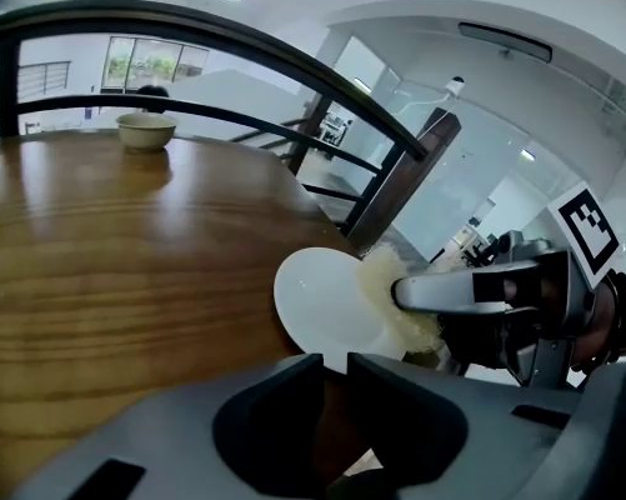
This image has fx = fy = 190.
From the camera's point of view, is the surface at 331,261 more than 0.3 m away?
No.
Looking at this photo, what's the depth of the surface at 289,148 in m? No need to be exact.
2.17 m.
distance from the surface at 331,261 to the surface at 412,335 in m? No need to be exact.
0.13 m.
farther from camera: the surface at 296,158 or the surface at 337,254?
The surface at 296,158.
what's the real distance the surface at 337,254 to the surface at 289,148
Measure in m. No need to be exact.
2.30 m.
